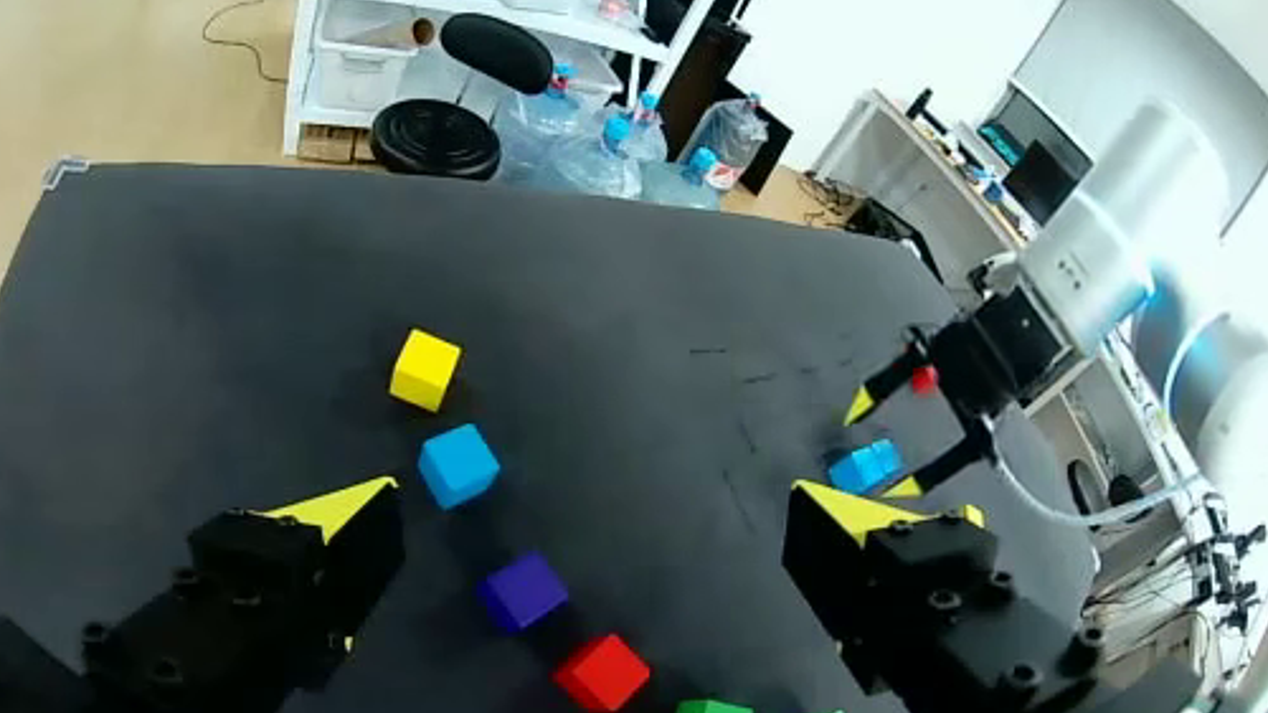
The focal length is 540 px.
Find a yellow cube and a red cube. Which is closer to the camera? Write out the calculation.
Yellow cube: pixel (424, 369), depth ≈ 27.6 cm
Red cube: pixel (604, 673), depth ≈ 20.2 cm
Compare the depths: 20.2 < 27.6
Closer: red cube
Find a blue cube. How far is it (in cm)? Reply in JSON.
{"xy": [457, 465], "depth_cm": 24.7}
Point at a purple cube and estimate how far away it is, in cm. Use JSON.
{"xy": [521, 592], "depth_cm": 21.7}
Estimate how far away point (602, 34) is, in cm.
143.0
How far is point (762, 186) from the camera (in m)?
2.308
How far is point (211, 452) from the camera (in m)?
0.213
